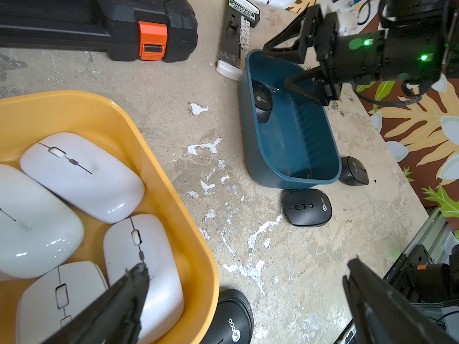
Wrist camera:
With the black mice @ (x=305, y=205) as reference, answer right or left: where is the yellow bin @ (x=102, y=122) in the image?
Left.
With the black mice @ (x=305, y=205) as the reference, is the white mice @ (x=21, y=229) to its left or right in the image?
Left.
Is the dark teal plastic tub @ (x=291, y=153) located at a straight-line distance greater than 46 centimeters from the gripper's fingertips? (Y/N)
N.
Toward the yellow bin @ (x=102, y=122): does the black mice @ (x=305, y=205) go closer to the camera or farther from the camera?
Closer.
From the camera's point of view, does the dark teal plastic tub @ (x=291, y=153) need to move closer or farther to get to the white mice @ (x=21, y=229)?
Closer.
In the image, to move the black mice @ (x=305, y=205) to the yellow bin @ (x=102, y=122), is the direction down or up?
Up.
